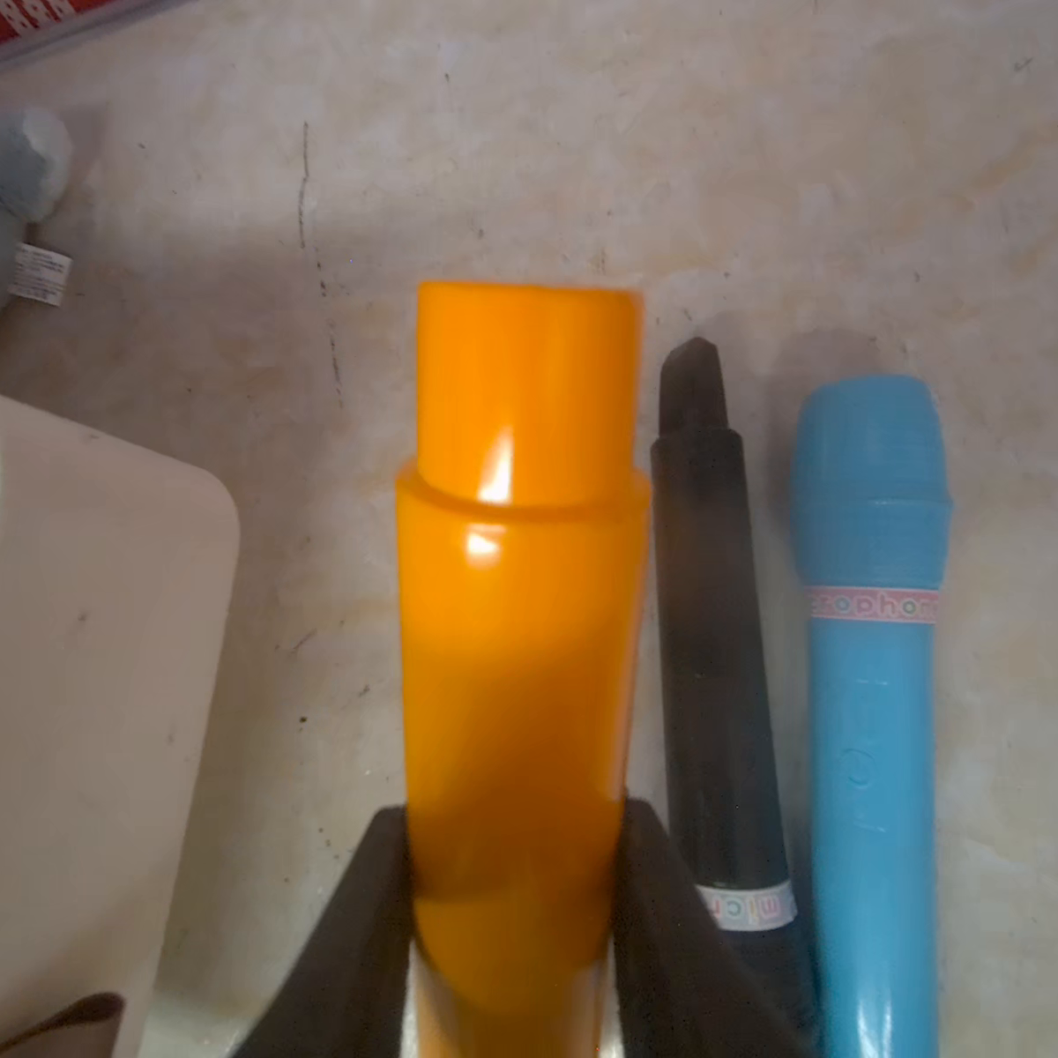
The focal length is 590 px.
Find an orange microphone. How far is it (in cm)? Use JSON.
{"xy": [522, 568], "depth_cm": 6.8}
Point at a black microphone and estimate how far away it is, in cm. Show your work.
Pixel: (718, 643)
Edge pixels: (662, 704), (767, 690)
Size in the image = √((767 - 662)² + (704 - 690)²) = 106 px
True size ≈ 3.3 cm
Distance = focal length · true size / size in the image = 590 · 3.3 / 106 = 18.4 cm
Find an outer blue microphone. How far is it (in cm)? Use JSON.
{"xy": [868, 686], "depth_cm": 17.4}
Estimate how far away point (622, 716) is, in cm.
8.1
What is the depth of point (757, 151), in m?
0.247
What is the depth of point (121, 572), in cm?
14.5
